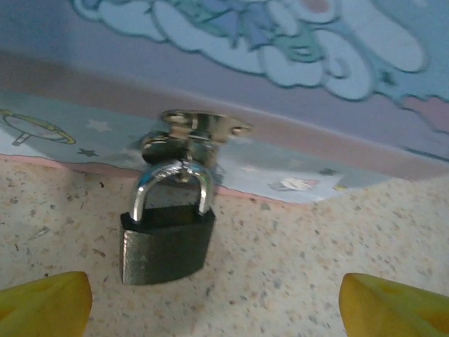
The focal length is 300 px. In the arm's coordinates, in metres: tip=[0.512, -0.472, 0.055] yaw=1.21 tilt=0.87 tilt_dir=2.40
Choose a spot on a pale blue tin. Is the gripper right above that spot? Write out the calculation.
Pale blue tin: pixel (287, 45)
Where the gripper would land: (181, 286)
Gap right in the picture: about -0.001 m
Gap up in the picture: about 0.056 m
Picture right, in the arm's axes = (cos(yaw), sin(yaw)) = (cos(1.21), sin(1.21)) = (0.353, 0.936)
Picture up, in the arm's axes = (-sin(yaw), cos(yaw)) = (-0.936, 0.353)
Move = gap right * picture right + gap up * picture up = -0.001 * (0.353, 0.936) + 0.056 * (-0.936, 0.353) = (-0.053, 0.019) m
Target = tip + move = (0.512, -0.472) + (-0.053, 0.019) = (0.459, -0.453) m
Length of the move = sqrt((-0.053)^2 + 0.019^2) = 0.056 m
Lined up (within 0.02 m)? 0.056 >= 0.02, so no
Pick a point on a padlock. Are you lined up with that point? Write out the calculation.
Padlock: pixel (167, 240)
Where the gripper would land: (181, 286)
Gap right in the picture: about -0.014 m
Gap up in the picture: about 0.015 m
Picture right, in the arm's axes = (cos(yaw), sin(yaw)) = (cos(1.21), sin(1.21)) = (0.353, 0.936)
Picture up, in the arm's axes = (-sin(yaw), cos(yaw)) = (-0.936, 0.353)
Move = gap right * picture right + gap up * picture up = -0.014 * (0.353, 0.936) + 0.015 * (-0.936, 0.353) = (-0.019, -0.008) m
Target = tip + move = (0.512, -0.472) + (-0.019, -0.008) = (0.493, -0.480) m
Length of the move = sqrt((-0.019)^2 + (-0.008)^2) = 0.021 m
Lined up (within 0.02 m)? 0.021 >= 0.02, so no
